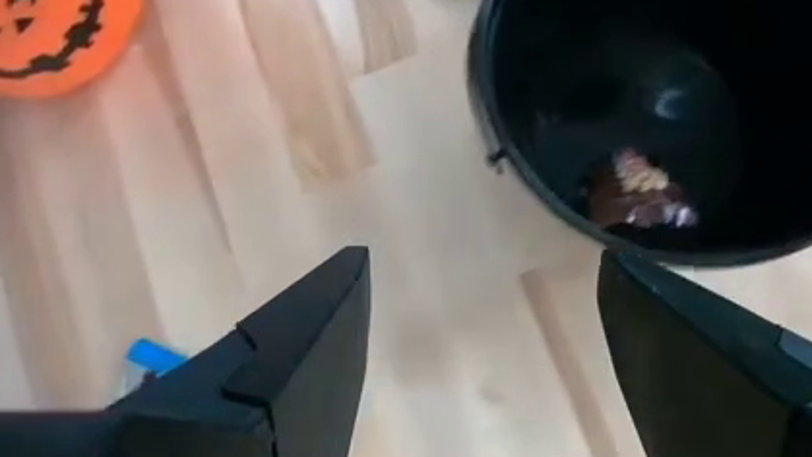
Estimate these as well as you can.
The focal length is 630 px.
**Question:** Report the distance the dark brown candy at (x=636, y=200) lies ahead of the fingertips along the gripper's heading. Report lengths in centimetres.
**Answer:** 12.9 cm

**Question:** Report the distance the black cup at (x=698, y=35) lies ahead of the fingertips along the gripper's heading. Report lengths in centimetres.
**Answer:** 22.4 cm

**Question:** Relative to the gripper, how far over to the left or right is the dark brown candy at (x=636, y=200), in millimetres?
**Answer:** right 64 mm

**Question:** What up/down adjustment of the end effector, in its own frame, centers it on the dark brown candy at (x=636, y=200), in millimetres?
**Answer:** down 39 mm

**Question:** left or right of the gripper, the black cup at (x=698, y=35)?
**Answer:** right

